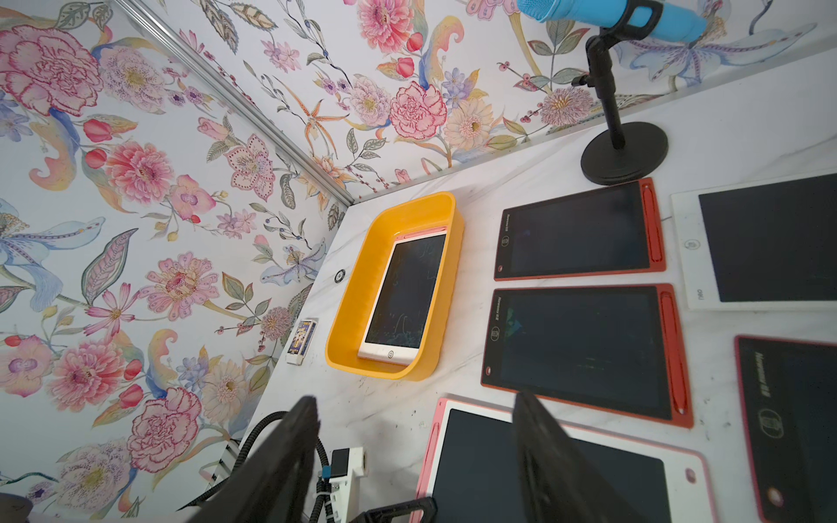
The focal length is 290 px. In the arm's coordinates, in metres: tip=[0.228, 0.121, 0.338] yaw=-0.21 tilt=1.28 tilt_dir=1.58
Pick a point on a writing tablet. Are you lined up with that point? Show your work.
Writing tablet: pixel (658, 476)
Where the gripper would land if it went straight down: (612, 502)
Gap right in the image ≈ 0.047 m
Gap up in the image ≈ 0.016 m
Image right, in the arm's axes = (cos(yaw), sin(yaw)) = (cos(-0.21), sin(-0.21)) = (0.978, -0.208)
Image up, in the arm's axes = (-sin(yaw), cos(yaw)) = (0.208, 0.978)
Move = gap right × image right + gap up × image up = 0.047 × (0.978, -0.208) + 0.016 × (0.208, 0.978) = (0.049, 0.006) m
New position = tip + move = (0.228, 0.121) + (0.049, 0.006) = (0.277, 0.127) m
Distance to move = √(0.049² + 0.006²) = 0.049 m
Lined up (within 0.02 m)? 0.049 ≥ 0.02, so no
